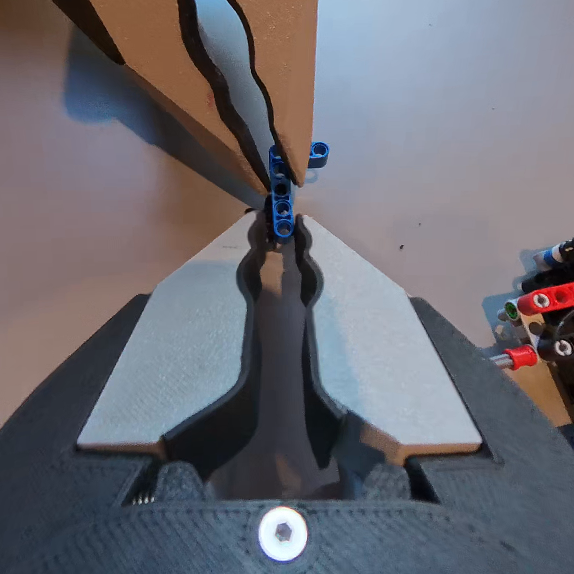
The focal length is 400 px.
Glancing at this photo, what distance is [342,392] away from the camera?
74mm

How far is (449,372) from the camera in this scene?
0.08 metres

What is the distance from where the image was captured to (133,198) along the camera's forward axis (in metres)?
0.17

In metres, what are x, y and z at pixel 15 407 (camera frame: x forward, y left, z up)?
(0.149, 0.099, -0.042)

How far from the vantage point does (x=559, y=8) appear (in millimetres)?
212

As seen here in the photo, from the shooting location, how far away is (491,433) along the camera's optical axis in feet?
0.23

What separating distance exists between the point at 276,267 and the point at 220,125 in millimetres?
62

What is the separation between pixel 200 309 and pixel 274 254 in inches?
3.16

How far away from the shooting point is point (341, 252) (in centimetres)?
11.3

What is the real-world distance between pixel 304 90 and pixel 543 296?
0.11 m

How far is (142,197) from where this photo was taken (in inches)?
6.80

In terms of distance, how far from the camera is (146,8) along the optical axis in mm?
109

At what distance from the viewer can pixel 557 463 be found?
0.07 m

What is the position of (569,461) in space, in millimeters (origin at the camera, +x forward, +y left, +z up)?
(65, -43, -26)

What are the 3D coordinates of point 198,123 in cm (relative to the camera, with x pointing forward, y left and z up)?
(12.8, 2.9, 5.5)
